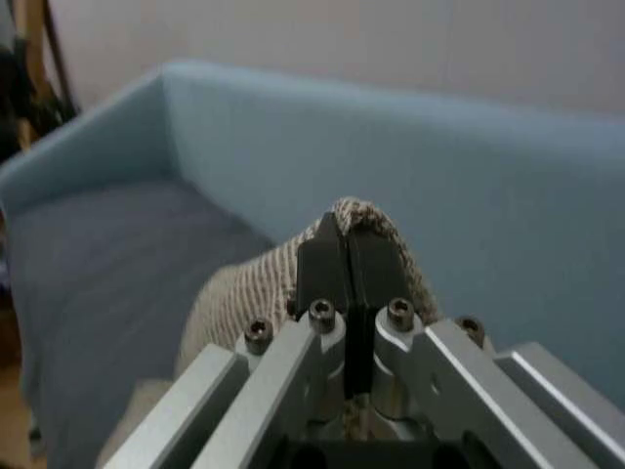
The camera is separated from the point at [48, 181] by 1097 mm.
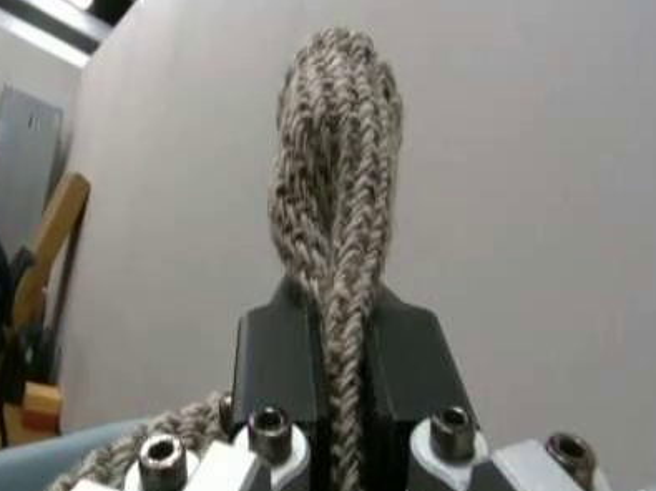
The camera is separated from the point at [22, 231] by 3811 mm.
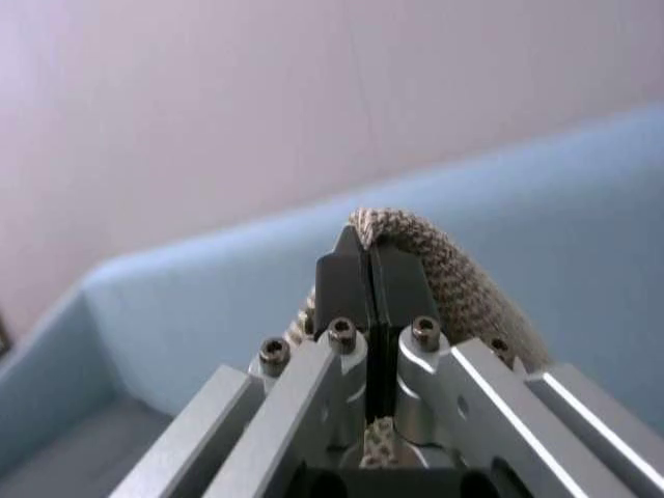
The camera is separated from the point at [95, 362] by 1176 mm.
